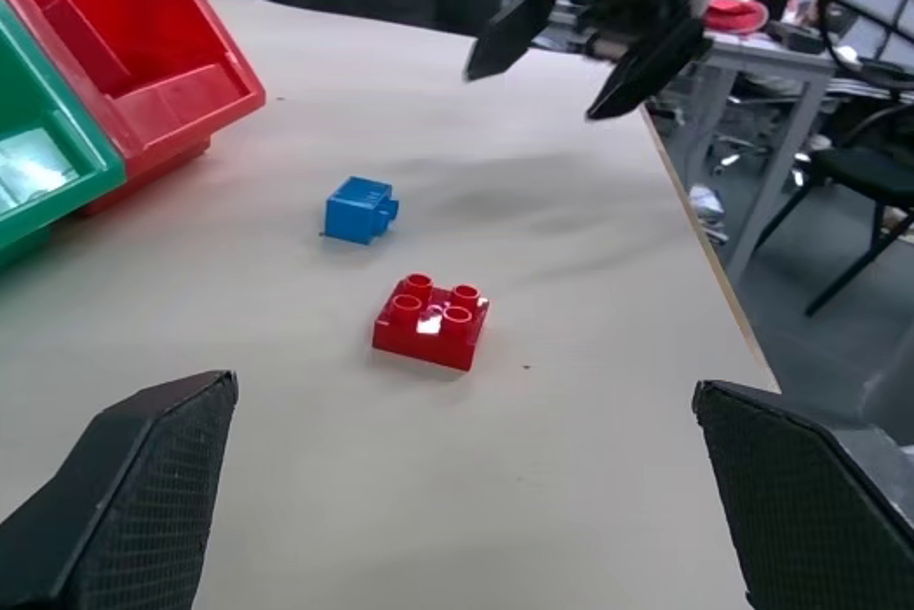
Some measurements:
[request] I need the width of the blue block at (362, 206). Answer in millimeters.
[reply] Around 29 mm across.
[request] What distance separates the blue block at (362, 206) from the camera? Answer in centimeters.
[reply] The blue block at (362, 206) sits about 27.4 cm away.
